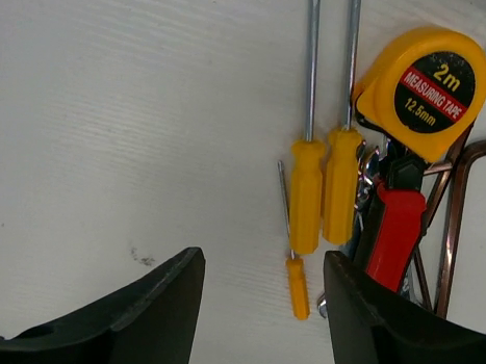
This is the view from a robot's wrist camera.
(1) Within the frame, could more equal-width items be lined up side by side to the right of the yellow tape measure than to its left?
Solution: No
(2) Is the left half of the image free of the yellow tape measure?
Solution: Yes
